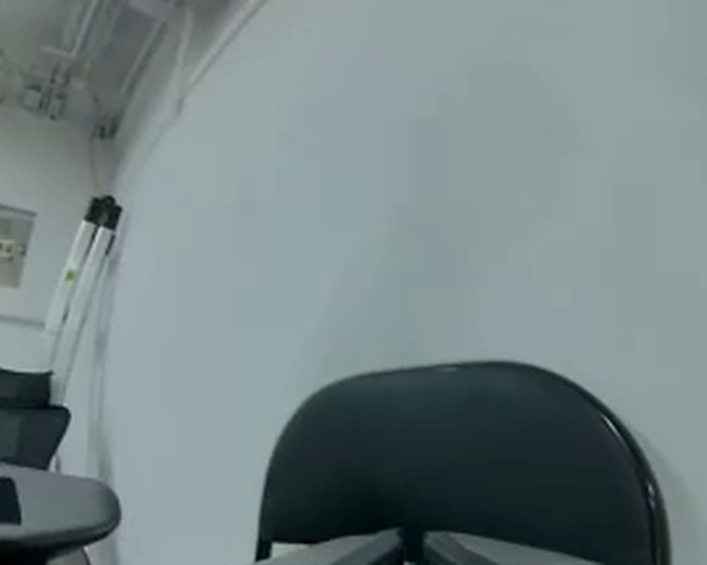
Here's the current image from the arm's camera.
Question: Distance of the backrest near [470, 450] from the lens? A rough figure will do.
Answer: 30 cm

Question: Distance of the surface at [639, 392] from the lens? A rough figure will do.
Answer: 24 cm

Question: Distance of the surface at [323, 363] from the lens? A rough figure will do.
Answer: 52 cm

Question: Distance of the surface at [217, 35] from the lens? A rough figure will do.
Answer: 150 cm

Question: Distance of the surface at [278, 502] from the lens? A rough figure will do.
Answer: 46 cm

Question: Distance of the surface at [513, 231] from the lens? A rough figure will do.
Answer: 36 cm

